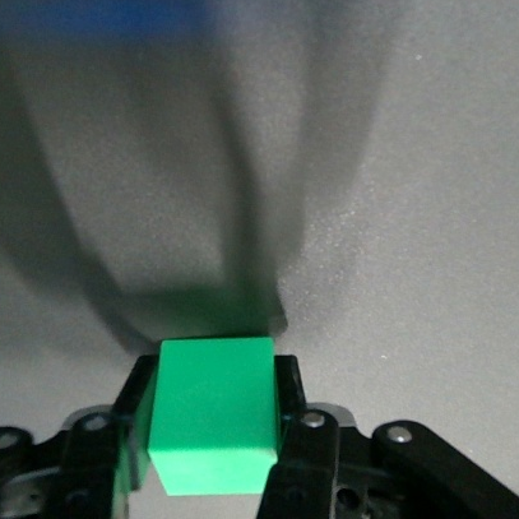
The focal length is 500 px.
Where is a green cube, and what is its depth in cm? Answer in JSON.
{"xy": [213, 430], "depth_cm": 13.1}
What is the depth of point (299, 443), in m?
0.107
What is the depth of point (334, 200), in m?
0.120
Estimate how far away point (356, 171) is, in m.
0.114
